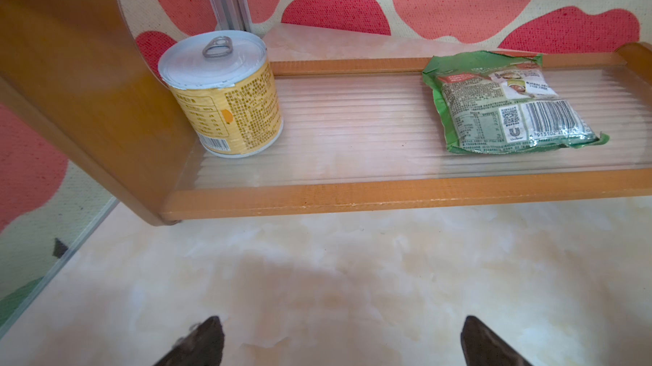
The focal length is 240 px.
1. Which side of the yellow can at (225, 98), right or left as the camera sees it, would you poke so that it slides farther from the green packet at (508, 105)?
Right
2. Is a rightward move in the image the correct choice for getting from the yellow can at (225, 98) to the green packet at (508, 105)?
Yes
